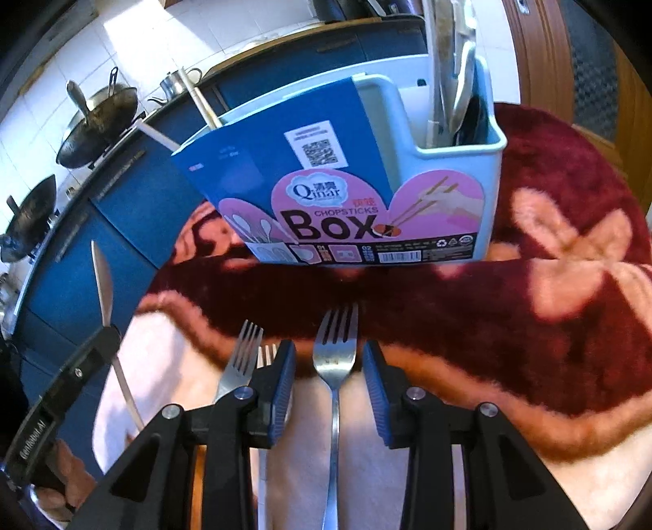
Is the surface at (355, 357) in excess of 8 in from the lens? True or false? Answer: false
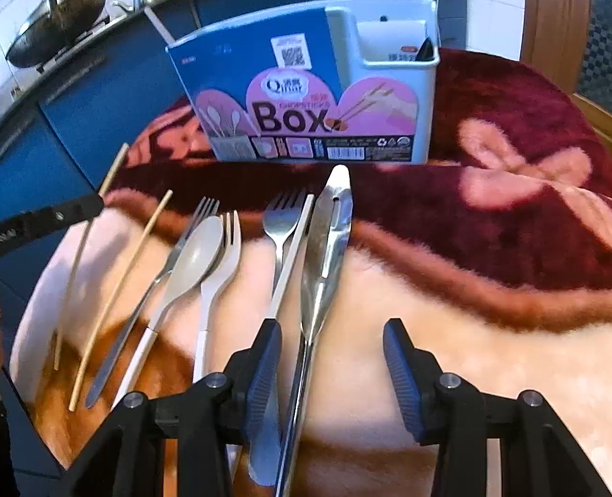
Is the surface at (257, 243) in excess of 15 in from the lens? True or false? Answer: false
